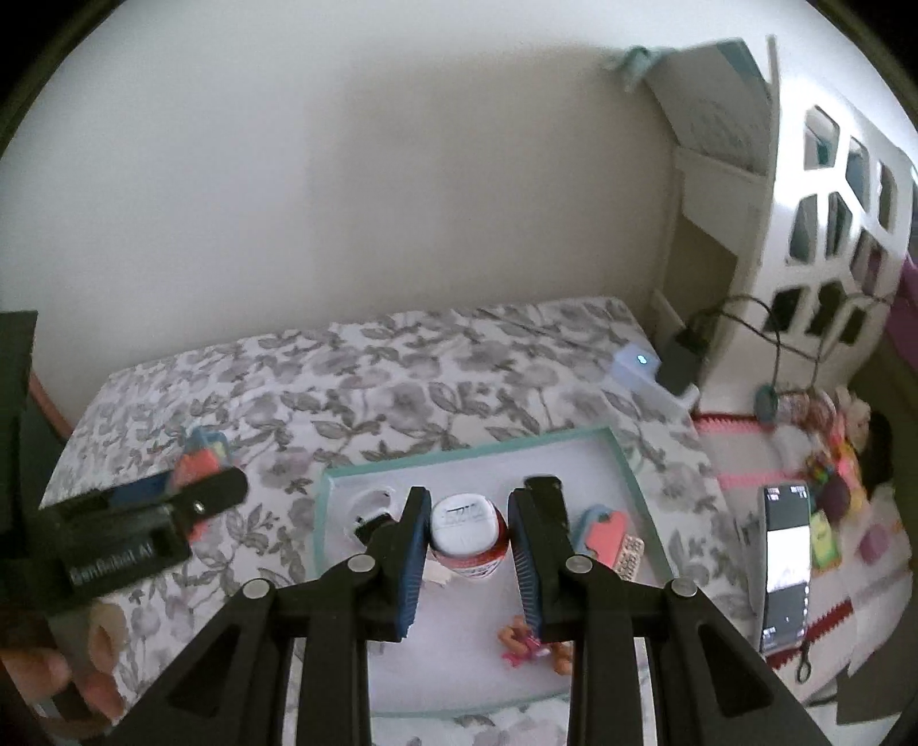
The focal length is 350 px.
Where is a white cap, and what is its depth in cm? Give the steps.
Position in the image: (463, 521)
Opposite edges: (430, 525), (499, 525)
Span in the image = 499 - 430 = 69 px
Real span ≈ 2.1 cm
Distance from the camera = focal length * real span / span in the image = 350 * 2.1 / 69 = 10.7 cm
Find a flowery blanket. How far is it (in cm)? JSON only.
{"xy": [400, 384], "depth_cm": 43.0}
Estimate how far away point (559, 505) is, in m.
0.282
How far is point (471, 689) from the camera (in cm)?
20.6
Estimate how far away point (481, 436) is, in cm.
38.0
